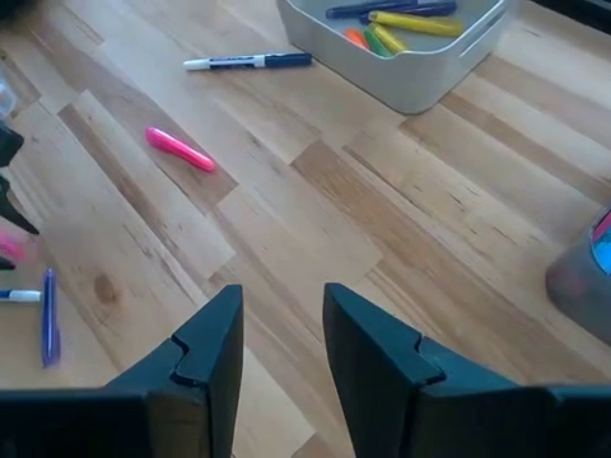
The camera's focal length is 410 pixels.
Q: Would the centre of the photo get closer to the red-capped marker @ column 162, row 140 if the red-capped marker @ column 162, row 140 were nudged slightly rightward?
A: Yes
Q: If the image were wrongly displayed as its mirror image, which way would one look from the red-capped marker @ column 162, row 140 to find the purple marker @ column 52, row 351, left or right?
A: Right
